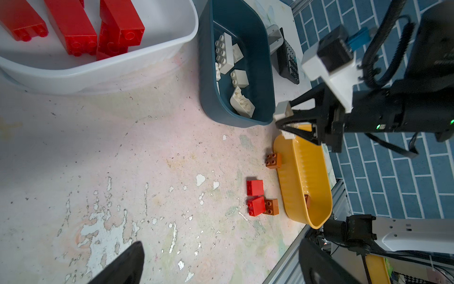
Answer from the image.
Looking at this wrist-camera photo, should the end effector go up or down to be pointed right at the teal container located at (229, 16)?
Up.
Is the yellow tub located at (294, 173) on the gripper's right or left side?
Right.
What is the lateral distance, with direction, from the gripper tips to the teal container located at (229, 16)? Answer in millimetres.
Right by 23 millimetres.
How much reach is still needed along the approach axis to get level with the yellow tub located at (294, 173)? Answer in millimetres.
265 millimetres.
So how far away from us is the teal container located at (229, 16) in this picture? Answer in millimetres.
352 millimetres.
